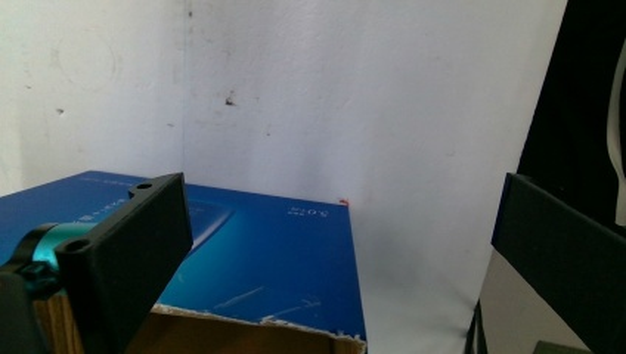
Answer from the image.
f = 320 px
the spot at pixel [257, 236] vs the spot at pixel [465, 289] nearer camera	The spot at pixel [257, 236].
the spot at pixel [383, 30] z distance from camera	0.257 metres.
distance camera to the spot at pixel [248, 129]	0.283 metres.
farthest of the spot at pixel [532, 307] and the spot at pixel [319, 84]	The spot at pixel [532, 307].
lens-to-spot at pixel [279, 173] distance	0.292 metres.
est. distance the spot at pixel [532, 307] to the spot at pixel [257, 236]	0.293 metres.
